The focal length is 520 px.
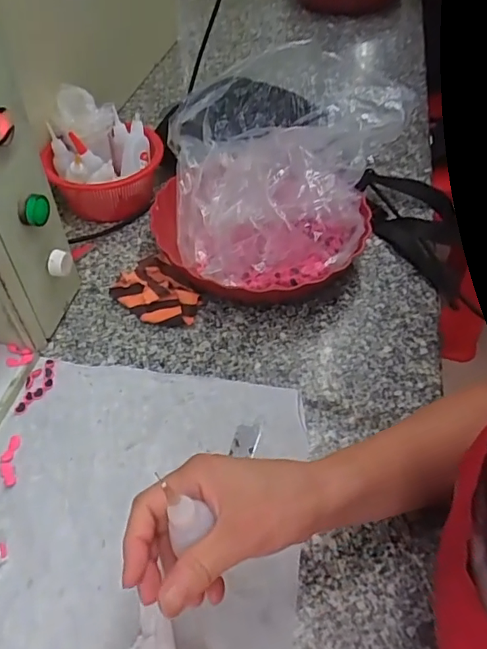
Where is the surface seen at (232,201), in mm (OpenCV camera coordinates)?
(-12, -133, 559)

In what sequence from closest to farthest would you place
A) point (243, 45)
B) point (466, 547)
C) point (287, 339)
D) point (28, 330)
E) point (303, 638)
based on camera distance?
point (466, 547) → point (303, 638) → point (28, 330) → point (287, 339) → point (243, 45)

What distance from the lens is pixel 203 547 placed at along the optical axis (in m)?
0.28

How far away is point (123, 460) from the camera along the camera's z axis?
44.6 centimetres

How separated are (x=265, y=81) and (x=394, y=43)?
0.51 m

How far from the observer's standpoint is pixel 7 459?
44.8cm

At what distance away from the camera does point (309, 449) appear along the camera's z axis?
1.516ft

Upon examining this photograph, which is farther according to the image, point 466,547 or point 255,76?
point 255,76

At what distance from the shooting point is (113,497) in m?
0.42

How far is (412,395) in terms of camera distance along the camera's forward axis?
49.9cm

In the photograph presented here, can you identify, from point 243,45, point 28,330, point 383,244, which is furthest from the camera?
point 243,45

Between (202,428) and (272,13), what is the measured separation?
101.5 cm

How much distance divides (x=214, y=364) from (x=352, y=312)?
162 mm

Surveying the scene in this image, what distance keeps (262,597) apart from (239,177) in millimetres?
412

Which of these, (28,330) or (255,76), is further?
(255,76)

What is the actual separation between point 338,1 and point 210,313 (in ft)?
2.93

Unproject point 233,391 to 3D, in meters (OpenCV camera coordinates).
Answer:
(-0.010, 0.064, 0.499)

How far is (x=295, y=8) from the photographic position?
1.15 meters

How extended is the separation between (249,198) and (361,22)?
0.77 m

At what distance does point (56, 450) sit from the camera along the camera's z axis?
1.493 feet

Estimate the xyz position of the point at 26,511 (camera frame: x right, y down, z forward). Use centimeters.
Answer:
(-17.7, 15.2, 41.7)

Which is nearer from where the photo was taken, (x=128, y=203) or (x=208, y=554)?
(x=208, y=554)

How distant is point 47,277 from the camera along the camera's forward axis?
51.4 cm
